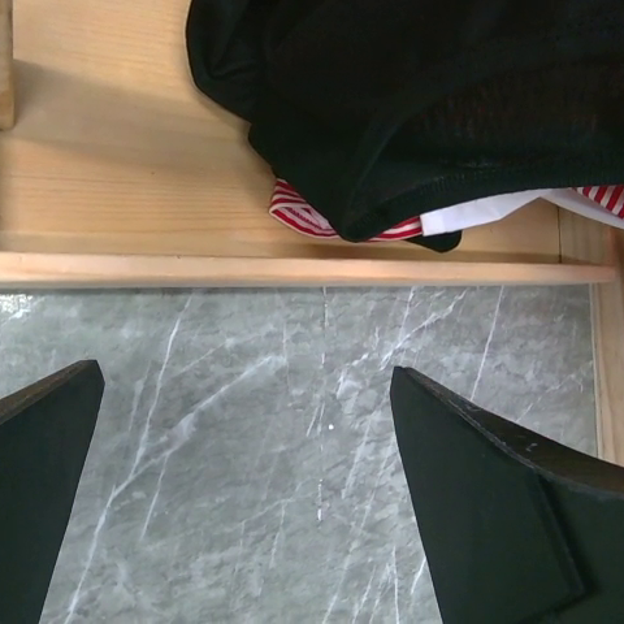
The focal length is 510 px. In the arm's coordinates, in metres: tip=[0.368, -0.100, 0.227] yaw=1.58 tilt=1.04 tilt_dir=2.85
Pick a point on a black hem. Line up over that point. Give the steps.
Black hem: at (527, 174)
Spot straight below the gripper: (112, 365)
Gap right in the image ≈ 0.135 m
Gap up in the image ≈ 0.086 m
Image right, in the arm's axes = (cos(yaw), sin(yaw)) = (cos(1.58), sin(1.58)) = (-0.009, 1.000)
Image up, in the arm's axes = (-sin(yaw), cos(yaw)) = (-1.000, -0.009)
Move = gap right × image right + gap up × image up = 0.135 × (-0.009, 1.000) + 0.086 × (-1.000, -0.009) = (-0.087, 0.134) m
New position = tip + move = (0.368, -0.100) + (-0.087, 0.134) = (0.281, 0.034) m
Length of the move = √((-0.087)² + 0.134²) = 0.160 m
Lined up before the move (within 0.02 m)? 0.160 ≥ 0.02, so no
